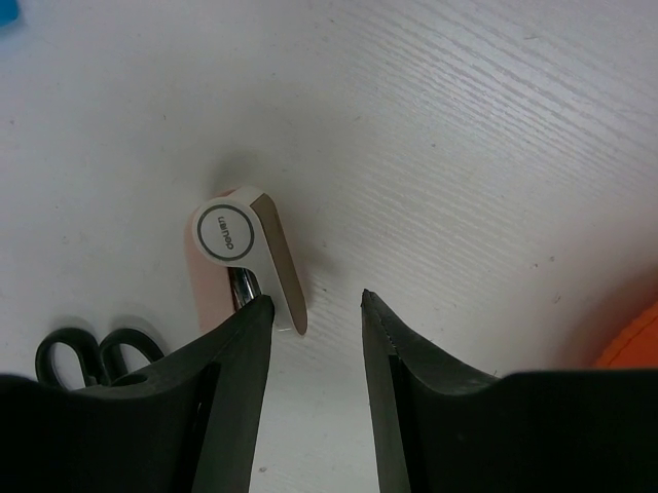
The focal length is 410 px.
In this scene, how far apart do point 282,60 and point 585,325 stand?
16.8 centimetres

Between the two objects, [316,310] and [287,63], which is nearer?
[287,63]

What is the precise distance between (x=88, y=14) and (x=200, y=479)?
0.532 ft

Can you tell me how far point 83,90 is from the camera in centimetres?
15.6

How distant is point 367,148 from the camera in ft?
0.52

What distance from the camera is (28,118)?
0.529 ft

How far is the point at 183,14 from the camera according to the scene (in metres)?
0.15

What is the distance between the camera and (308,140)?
15.8 cm

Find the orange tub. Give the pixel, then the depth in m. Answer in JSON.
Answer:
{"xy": [637, 344], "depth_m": 0.148}

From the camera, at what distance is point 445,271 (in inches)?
6.78

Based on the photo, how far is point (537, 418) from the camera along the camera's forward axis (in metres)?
0.03

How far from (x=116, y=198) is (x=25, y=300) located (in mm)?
73

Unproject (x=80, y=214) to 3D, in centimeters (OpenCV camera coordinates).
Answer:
(-10.8, -1.5, 17.3)

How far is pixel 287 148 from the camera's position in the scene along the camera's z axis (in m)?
0.16

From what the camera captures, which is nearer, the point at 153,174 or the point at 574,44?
the point at 574,44

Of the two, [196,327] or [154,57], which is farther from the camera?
[196,327]

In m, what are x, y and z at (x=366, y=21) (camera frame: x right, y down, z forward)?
(0.013, -0.081, 0.143)

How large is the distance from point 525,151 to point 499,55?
0.04 metres
